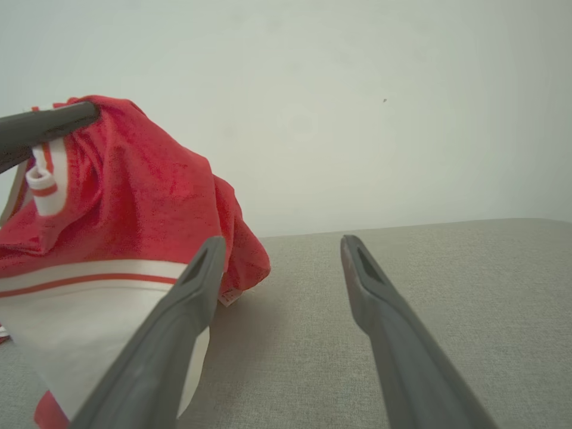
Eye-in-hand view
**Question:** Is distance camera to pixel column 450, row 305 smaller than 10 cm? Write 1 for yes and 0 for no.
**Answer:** 0

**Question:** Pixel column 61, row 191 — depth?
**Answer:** 15.6 cm

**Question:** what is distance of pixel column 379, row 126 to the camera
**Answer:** 55.3 cm

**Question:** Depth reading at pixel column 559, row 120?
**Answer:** 48.3 cm

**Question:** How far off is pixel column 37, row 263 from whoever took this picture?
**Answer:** 16.9 cm

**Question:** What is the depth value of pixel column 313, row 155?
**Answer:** 59.3 cm

